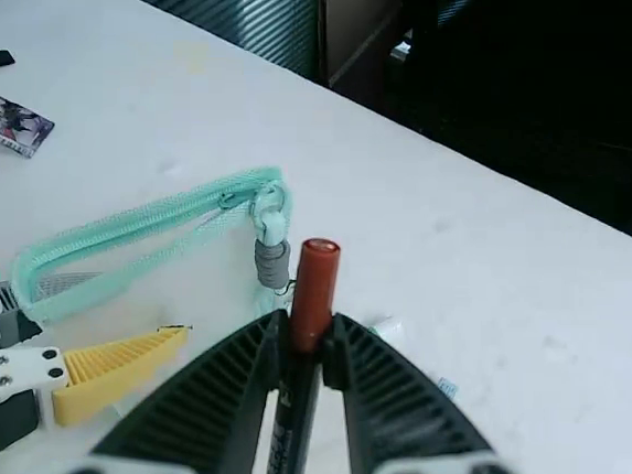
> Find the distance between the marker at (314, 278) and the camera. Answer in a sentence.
The marker at (314, 278) has a depth from the camera of 5.1 inches.
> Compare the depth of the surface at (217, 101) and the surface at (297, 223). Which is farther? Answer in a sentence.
Of the surface at (217, 101) and the surface at (297, 223), the camera is farther from the surface at (217, 101).
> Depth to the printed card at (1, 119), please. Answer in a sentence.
The picture puts the printed card at (1, 119) at a depth of 19.2 inches.
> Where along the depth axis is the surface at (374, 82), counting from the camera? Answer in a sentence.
From the viewpoint of this photo, the surface at (374, 82) is 60.7 inches away.
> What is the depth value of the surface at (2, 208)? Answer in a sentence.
The camera is separated from the surface at (2, 208) by 17.9 inches.
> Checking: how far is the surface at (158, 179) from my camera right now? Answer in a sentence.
From the viewpoint of this photo, the surface at (158, 179) is 19.1 inches away.
